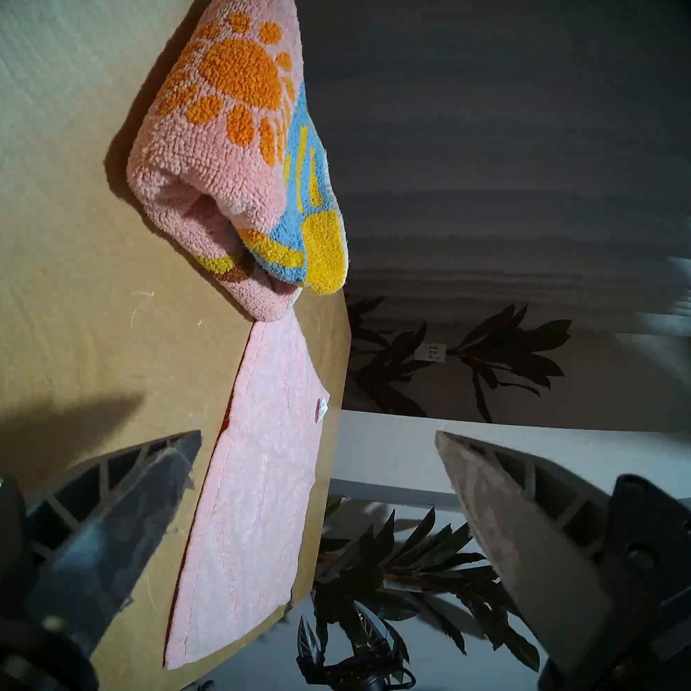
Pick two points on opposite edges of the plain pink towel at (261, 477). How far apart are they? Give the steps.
True size ≈ 33.0 cm
Endpoints: (219, 649), (299, 328)
Apparent size = √((299 − 219)² + (649 − 328)²) = 331 px
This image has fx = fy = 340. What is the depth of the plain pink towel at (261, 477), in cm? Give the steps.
Depth = focal length × true size / apparent size = 340 × 33.0 / 331 = 33.9 cm
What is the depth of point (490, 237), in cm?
114.9
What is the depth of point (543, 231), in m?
1.090
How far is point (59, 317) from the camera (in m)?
0.123
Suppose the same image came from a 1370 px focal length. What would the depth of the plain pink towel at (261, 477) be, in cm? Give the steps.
Depth = focal length × true size / apparent size = 1370 × 33.0 / 331 = 136.6 cm
